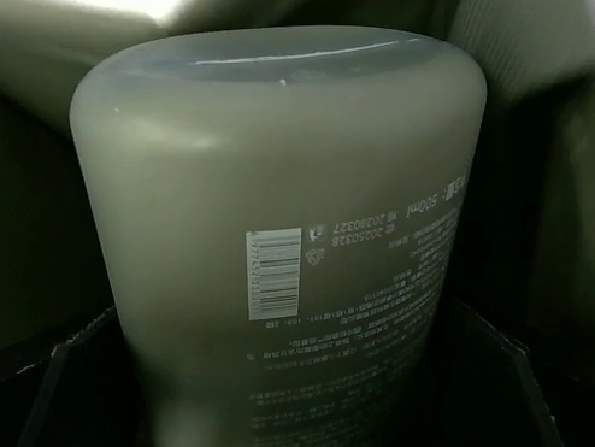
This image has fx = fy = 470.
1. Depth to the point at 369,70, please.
75 millimeters
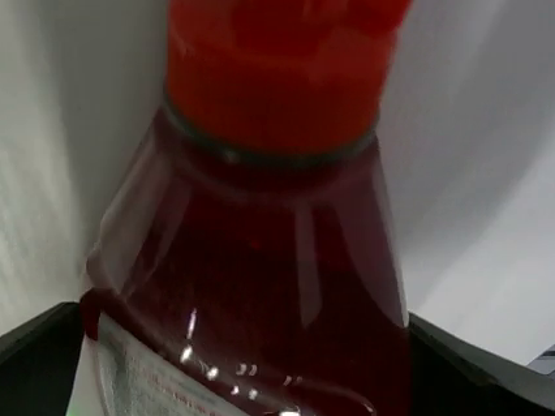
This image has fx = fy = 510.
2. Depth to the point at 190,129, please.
90 millimeters
